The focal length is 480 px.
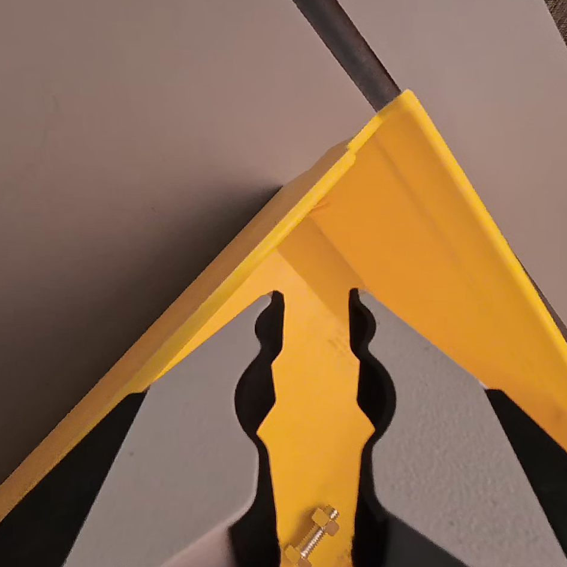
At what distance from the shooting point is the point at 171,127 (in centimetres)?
24.8

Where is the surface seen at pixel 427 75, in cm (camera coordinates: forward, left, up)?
(31.8, -9.4, 13.0)

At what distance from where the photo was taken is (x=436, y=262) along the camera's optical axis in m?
0.234

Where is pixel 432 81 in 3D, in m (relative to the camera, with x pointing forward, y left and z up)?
(0.321, -0.099, 0.127)

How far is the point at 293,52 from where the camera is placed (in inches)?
10.90

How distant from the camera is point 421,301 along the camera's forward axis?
0.878 ft

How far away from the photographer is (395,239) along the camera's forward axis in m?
0.242

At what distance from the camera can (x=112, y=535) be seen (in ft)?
0.219

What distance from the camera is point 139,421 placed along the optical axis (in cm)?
8.8

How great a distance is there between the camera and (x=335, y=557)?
0.283 metres

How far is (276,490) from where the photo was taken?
0.872 feet
